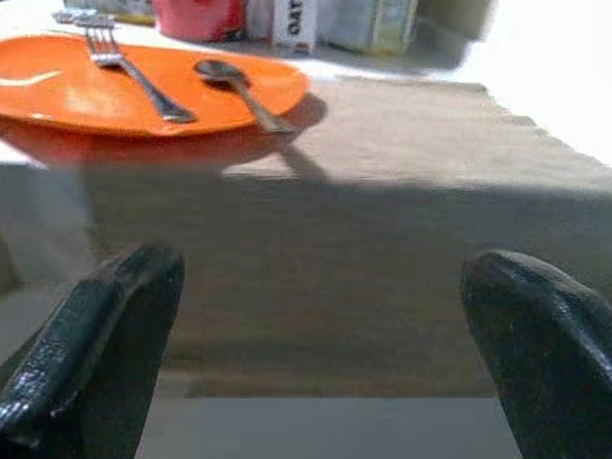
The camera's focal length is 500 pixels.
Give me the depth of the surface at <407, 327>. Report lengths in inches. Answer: 13.5 inches
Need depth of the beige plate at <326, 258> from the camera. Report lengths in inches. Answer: not in view
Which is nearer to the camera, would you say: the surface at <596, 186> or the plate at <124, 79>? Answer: the surface at <596, 186>
